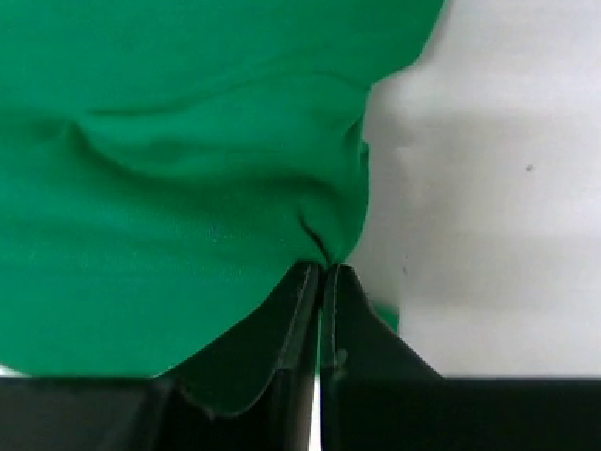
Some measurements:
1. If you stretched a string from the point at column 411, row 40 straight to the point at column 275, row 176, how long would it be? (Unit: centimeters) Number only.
5.6
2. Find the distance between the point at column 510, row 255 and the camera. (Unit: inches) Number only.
7.2
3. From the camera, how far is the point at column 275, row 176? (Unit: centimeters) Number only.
18.1
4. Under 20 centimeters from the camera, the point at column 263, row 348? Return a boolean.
true
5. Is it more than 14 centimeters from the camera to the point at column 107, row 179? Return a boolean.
true
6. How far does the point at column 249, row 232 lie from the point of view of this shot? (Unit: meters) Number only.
0.194
